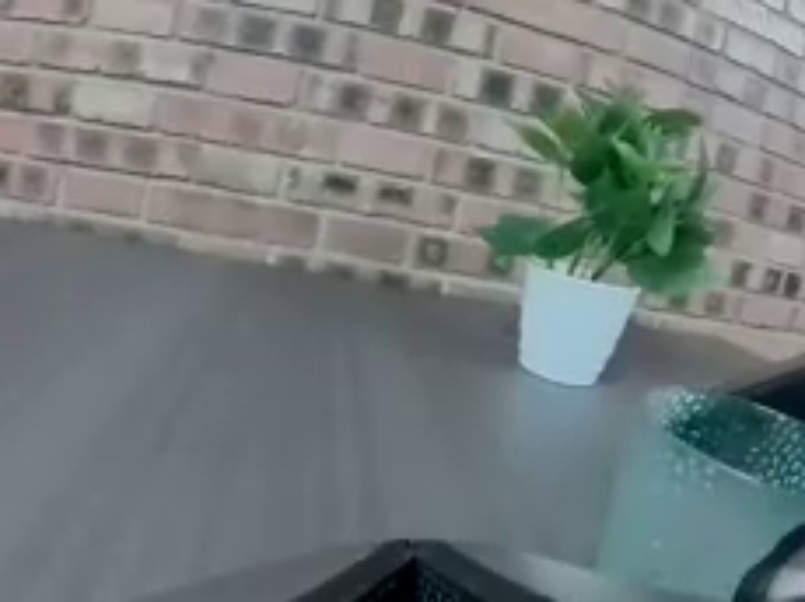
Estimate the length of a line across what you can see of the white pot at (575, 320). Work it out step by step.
Physical size ~ 8.8 cm
Edges: (524, 317), (619, 341)
Size in the image = sqrt((619 - 524)**2 + (341 - 317)**2) = 98 px
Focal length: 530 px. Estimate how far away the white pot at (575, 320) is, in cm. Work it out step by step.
Depth = focal length * physical size / size in the image = 530 * 8.8 / 98 = 47.6 cm
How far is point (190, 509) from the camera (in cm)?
20.0
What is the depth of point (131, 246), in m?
0.611
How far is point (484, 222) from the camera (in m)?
0.725
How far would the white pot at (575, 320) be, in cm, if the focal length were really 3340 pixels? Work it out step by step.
Depth = focal length * physical size / size in the image = 3340 * 8.8 / 98 = 299.9 cm
